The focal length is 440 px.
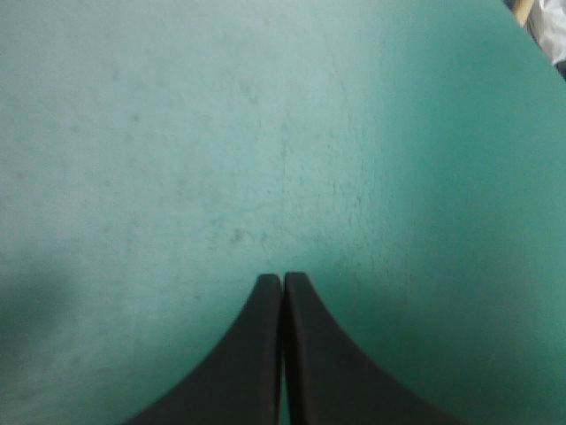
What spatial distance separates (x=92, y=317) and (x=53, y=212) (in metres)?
0.043

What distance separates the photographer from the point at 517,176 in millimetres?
533

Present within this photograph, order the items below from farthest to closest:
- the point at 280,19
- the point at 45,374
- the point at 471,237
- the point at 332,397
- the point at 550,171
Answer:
the point at 550,171 → the point at 471,237 → the point at 280,19 → the point at 45,374 → the point at 332,397

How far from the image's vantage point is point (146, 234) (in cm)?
19.2

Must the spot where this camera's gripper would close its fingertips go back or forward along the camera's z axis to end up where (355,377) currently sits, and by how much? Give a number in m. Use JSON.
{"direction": "back", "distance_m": 0.050}

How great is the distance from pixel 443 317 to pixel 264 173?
0.224 m

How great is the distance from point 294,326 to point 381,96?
0.282 metres

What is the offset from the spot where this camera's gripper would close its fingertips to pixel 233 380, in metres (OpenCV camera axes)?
(-0.009, -0.002, -0.051)

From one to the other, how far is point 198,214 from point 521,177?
47.3 centimetres

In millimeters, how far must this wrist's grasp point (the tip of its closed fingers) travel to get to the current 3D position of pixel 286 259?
130

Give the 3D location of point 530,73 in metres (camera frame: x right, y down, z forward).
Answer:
(0.354, -0.165, 0.623)

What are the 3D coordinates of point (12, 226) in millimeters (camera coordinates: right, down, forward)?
(-95, 13, 157)

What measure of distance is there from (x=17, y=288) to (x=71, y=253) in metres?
0.021

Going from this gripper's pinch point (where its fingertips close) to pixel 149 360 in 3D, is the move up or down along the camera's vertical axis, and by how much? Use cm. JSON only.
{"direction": "down", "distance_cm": 4.1}

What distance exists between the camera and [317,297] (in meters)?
0.101

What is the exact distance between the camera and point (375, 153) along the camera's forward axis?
326 millimetres

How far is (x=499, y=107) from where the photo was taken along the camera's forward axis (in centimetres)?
51.8

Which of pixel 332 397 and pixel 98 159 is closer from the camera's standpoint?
pixel 332 397

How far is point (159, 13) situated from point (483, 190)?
0.374 m

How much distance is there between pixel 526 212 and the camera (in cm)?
54.2

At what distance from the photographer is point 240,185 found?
233mm

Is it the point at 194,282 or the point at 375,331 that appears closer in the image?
the point at 194,282

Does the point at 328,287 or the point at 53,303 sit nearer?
the point at 53,303

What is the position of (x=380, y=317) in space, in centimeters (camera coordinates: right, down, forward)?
(7.2, 9.0, 31.0)

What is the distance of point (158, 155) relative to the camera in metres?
0.201

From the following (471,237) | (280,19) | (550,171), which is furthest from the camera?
(550,171)

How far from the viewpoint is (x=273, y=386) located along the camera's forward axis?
69mm
